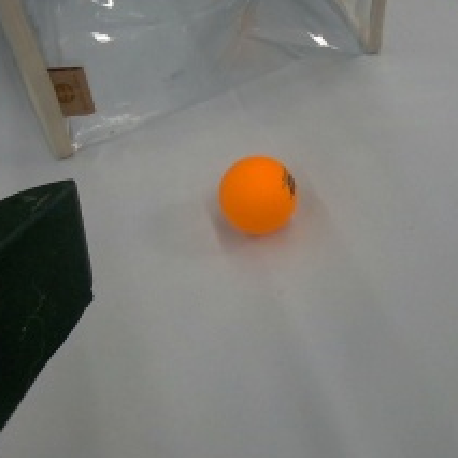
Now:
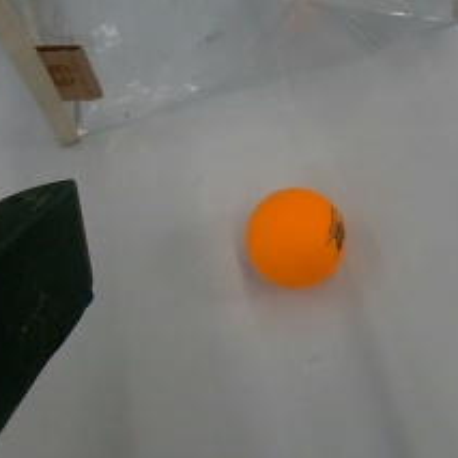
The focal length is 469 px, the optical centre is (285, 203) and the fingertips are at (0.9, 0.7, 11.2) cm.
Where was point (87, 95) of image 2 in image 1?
[83, 110]
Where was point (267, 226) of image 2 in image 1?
[235, 181]
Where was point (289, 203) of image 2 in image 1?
[250, 162]
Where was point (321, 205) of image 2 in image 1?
[274, 162]
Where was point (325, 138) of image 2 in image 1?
[273, 135]
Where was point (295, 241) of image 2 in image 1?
[257, 188]
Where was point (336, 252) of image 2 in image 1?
[290, 196]
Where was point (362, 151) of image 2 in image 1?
[302, 141]
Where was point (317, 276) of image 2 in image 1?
[278, 214]
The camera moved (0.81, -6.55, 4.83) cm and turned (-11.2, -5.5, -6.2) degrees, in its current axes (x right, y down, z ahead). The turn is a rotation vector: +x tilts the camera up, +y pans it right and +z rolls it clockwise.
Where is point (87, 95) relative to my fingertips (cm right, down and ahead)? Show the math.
Same point in image 1: (83, 110)
Lens distortion: small
Without the rotation = (83, 110) rotated by (11.2, 5.5, 6.2) degrees = (140, -5)
Parallax in y = -5 - 95 = -100 px
Pixels from centre = -5 - 203 = -208 px
Depth = (focal length · move down - pixels from centre · move ahead) / parallax = (469 · (-6.55) - (-208) · 4.83) / (-100) = (-3071.95 - (-1004.64)) / (-100) = -2067.31 / (-100) = 20.7 cm
Right of the camera = (x - centre x) · depth / focal length = (87 - 285) · 20.7 / 469 = -8.7 cm
Down from the camera = (y - centre y) · depth / focal length = (95 - 203) · 20.7 / 469 = -4.8 cm
Offset = (right, down, depth) - fingertips = (-8.7, -4.8, 20.7) - (0.9, 0.7, 11.2) = (-9.6, -5.5, 9.5) cm
Between the fingers? no
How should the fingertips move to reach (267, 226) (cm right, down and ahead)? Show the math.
Same point in image 1: (235, 181)
Lens distortion: small
Without the rotation = (235, 181) rotated by (11.2, 5.5, 6.2) degrees = (287, 85)
Parallax in y = 85 - 226 = -141 px
Pixels from centre = 85 - 203 = -118 px
Depth = (focal length · move down - pixels from centre · move ahead) / parallax = (469 · (-6.55) - (-118) · 4.83) / (-141) = (-3071.95 - (-569.94)) / (-141) = -2502.01 / (-141) = 17.7 cm
Right of the camera = (x - centre x) · depth / focal length = (267 - 285) · 17.7 / 469 = -0.7 cm
Down from the camera = (y - centre y) · depth / focal length = (226 - 203) · 17.7 / 469 = 0.9 cm
Offset = (right, down, depth) - fingertips = (-0.7, 0.9, 17.7) - (0.9, 0.7, 11.2) = (-1.6, 0.2, 6.5) cm
Between the fingers? no
